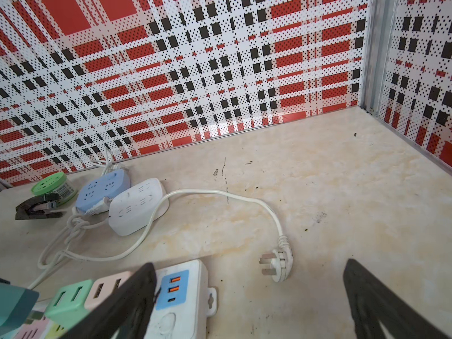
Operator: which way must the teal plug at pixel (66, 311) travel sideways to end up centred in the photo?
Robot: right
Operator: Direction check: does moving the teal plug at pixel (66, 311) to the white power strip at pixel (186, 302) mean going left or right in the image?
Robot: right
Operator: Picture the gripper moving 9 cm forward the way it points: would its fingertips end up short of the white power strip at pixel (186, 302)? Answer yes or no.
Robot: No.
